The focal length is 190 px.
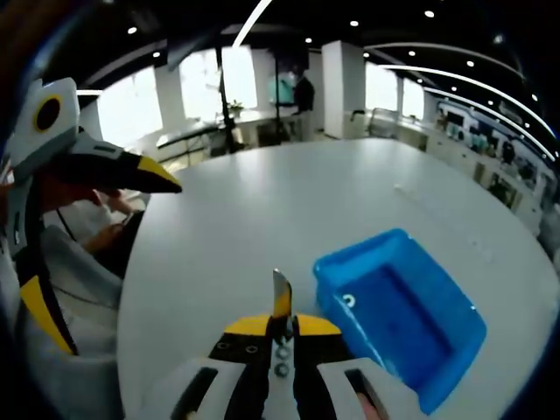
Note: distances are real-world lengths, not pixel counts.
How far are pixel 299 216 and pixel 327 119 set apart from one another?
144.48 inches

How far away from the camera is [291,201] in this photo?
34.4 cm

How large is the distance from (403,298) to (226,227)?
27.4 centimetres

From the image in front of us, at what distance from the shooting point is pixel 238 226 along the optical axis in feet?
0.961

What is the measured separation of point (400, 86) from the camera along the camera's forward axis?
2.988 m

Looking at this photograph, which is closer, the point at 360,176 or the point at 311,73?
the point at 360,176

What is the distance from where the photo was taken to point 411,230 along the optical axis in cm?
26.0

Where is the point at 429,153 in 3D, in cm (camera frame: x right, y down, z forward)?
(188.7, -90.6, 169.6)

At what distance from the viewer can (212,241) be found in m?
0.266

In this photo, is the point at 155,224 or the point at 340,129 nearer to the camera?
the point at 155,224

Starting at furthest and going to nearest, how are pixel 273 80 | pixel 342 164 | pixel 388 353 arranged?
1. pixel 273 80
2. pixel 342 164
3. pixel 388 353

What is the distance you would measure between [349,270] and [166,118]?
4304 mm

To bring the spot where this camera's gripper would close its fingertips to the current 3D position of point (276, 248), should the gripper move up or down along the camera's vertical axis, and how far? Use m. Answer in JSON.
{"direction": "up", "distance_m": 0.028}

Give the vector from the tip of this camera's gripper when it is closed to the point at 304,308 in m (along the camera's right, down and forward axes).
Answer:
(0.019, 0.026, 0.053)

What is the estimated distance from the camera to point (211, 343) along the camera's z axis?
14.7 centimetres

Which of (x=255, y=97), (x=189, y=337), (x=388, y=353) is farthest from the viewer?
(x=255, y=97)

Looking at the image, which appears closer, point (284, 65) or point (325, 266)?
point (325, 266)

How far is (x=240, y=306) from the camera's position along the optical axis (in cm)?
18.3

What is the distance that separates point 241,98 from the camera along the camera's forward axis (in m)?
3.097

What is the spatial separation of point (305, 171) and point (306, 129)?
1860mm

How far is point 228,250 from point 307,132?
2158mm

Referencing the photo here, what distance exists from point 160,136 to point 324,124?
3497mm

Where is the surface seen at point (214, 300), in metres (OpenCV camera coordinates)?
(-0.077, 0.087, 0.189)

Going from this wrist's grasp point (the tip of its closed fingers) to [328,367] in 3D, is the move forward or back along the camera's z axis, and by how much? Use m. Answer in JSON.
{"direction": "back", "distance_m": 0.076}

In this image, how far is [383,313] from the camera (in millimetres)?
160

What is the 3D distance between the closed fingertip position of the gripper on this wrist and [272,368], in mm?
69

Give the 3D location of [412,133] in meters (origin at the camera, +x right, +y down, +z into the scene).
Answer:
(1.963, -1.366, 2.035)
